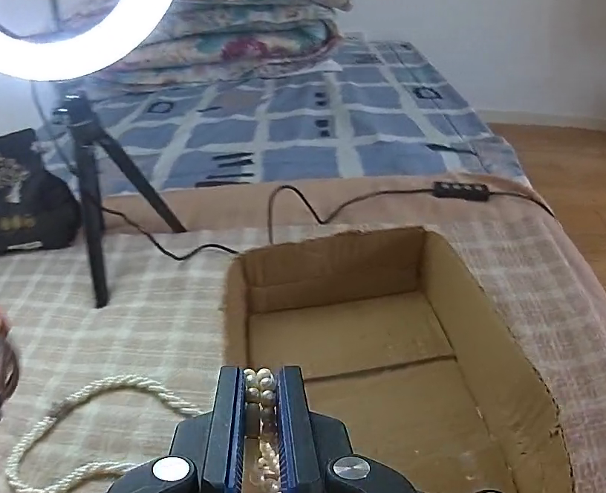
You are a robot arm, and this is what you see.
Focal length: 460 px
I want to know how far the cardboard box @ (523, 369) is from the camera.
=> roughly 24.4 centimetres
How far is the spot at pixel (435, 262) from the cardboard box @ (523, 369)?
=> roughly 12.8 centimetres
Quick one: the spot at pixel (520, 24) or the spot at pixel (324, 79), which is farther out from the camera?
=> the spot at pixel (520, 24)
